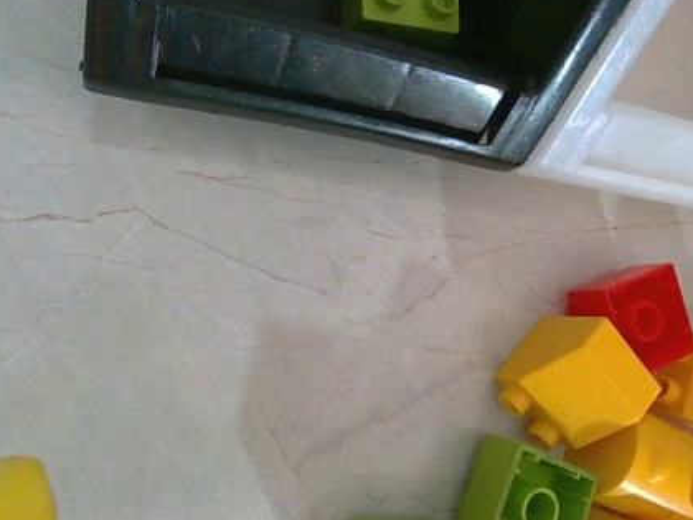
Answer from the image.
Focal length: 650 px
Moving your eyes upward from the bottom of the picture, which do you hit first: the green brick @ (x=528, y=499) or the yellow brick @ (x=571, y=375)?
the green brick
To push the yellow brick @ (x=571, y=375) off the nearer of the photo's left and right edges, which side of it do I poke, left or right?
left
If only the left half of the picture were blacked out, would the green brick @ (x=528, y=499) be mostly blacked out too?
no
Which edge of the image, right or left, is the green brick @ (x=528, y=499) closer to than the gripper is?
right
